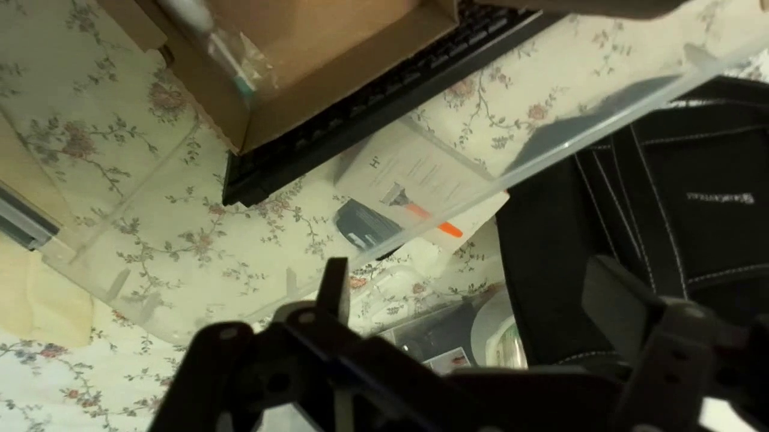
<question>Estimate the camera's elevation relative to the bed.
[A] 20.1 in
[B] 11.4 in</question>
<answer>[A] 20.1 in</answer>
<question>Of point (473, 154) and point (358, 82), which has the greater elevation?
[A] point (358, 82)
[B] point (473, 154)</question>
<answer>[A] point (358, 82)</answer>
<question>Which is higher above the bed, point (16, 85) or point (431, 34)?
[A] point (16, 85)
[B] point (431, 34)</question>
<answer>[B] point (431, 34)</answer>
